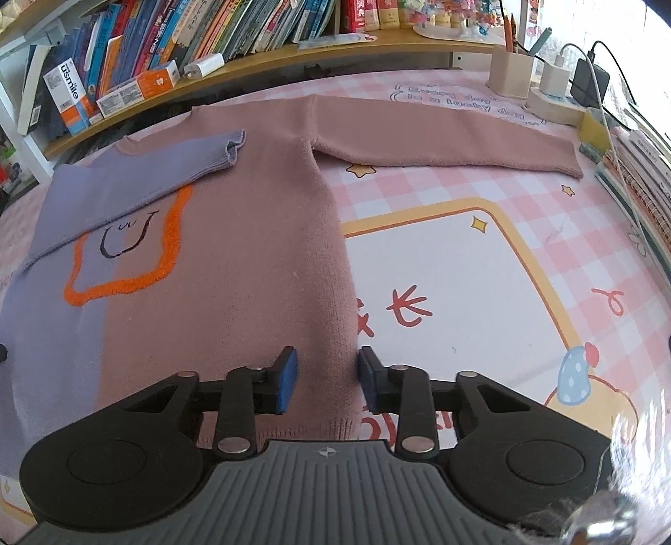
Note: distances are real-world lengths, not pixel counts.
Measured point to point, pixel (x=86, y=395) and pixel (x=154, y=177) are 0.224 meters apart.
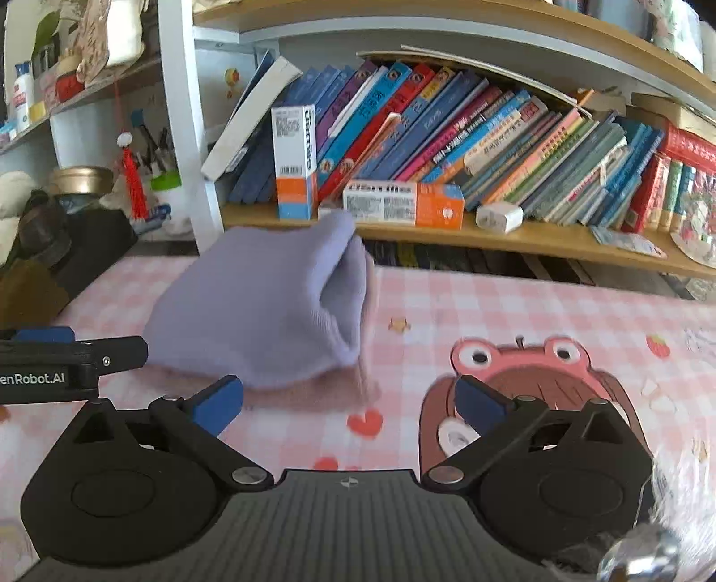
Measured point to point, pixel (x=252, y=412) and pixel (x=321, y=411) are 0.050 meters apart.
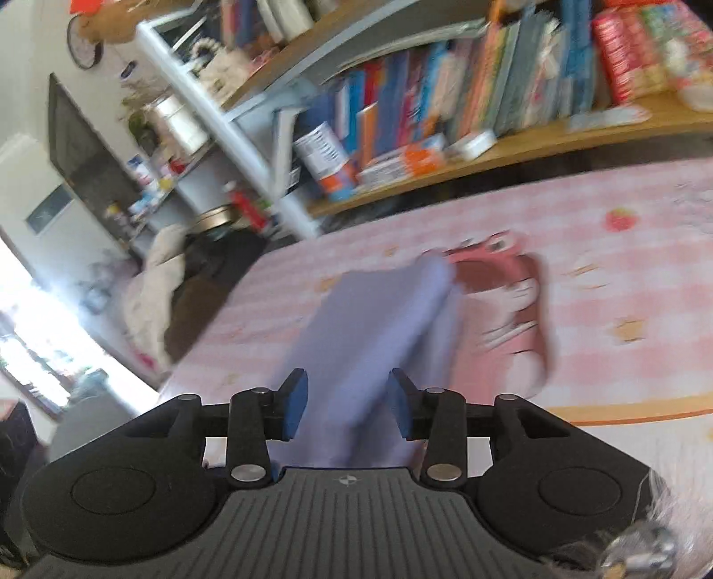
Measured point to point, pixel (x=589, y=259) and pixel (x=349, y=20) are 0.462 meters apart.
